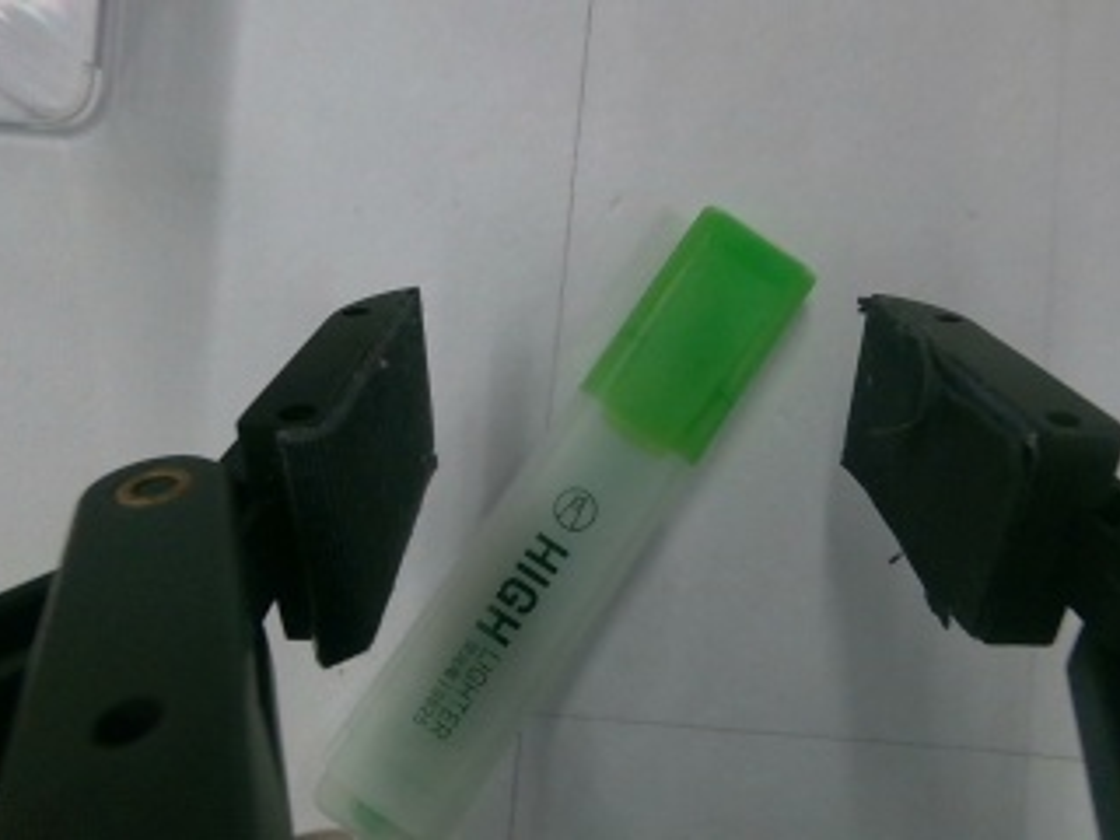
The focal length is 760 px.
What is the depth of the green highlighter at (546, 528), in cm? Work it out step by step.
Physical span ≈ 2.5 cm
Endpoints: (500, 497), (622, 580)
Span in pixels = √((622 − 500)² + (580 − 497)²) = 148 px
Distance from the camera = focal length × physical span / span in pixels = 760 × 2.5 / 148 = 12.8 cm
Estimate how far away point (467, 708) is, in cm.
12.3
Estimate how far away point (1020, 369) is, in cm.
8.8
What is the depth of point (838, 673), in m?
0.138
